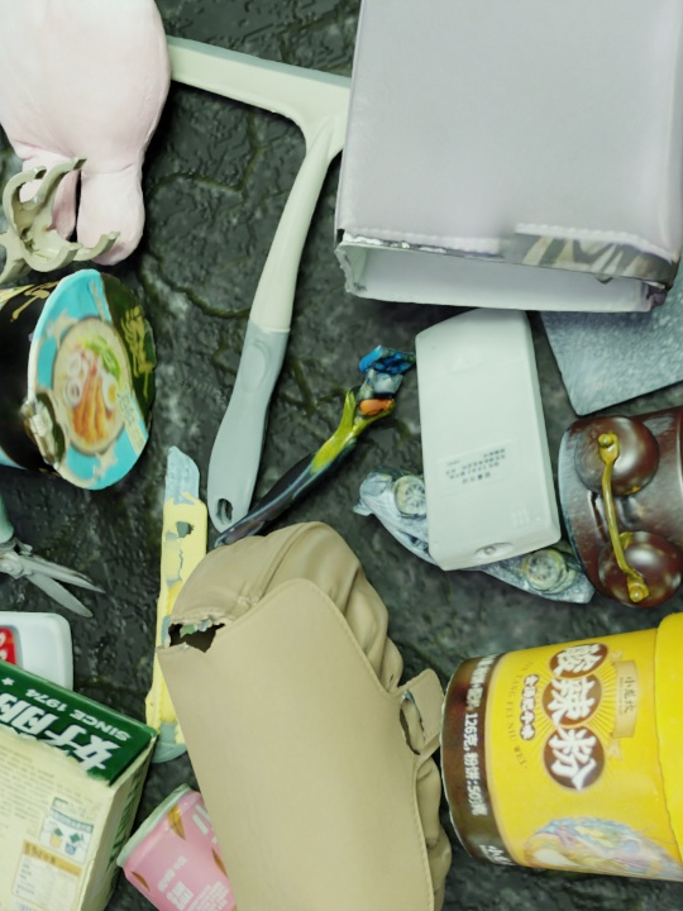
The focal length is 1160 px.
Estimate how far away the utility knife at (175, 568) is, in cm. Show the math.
Edge pixels: (189, 456), (163, 762)
Physical size parallel to the image plane ≈ 16.7 cm
Size in pixels = √((189 − 163)² + (762 − 456)²) = 307 px
Depth = focal length × physical size / size in pixels = 1160 × 16.7 / 307 = 63.1 cm
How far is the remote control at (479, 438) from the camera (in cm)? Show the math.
Edge pixels: (464, 312), (498, 562)
Physical size parallel to the image plane ≈ 11.5 cm
Size in pixels = √((498 − 464)² + (562 − 312)²) = 252 px
Depth = focal length × physical size / size in pixels = 1160 × 11.5 / 252 = 52.9 cm
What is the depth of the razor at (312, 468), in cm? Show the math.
Edge pixels: (391, 349), (231, 543)
Physical size parallel to the image plane ≈ 12.5 cm
Size in pixels = √((391 − 231)² + (543 − 349)²) = 251 px
Depth = focal length × physical size / size in pixels = 1160 × 12.5 / 251 = 57.8 cm
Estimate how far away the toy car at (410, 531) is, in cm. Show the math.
Edge pixels: (361, 482), (588, 602)
Physical size parallel to the image plane ≈ 12.2 cm
Size in pixels = √((588 − 361)² + (602 − 482)²) = 257 px
Depth = focal length × physical size / size in pixels = 1160 × 12.2 / 257 = 55.1 cm
